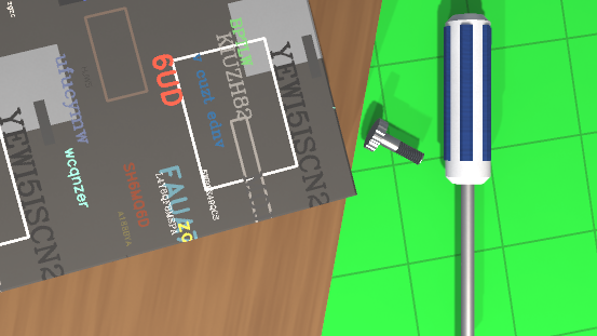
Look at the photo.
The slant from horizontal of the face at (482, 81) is 7 deg.
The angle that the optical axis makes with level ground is 83 deg.
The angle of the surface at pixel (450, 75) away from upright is 35 deg.
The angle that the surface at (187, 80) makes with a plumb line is 90 deg.
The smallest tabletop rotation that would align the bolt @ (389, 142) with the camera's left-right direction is 28 deg.
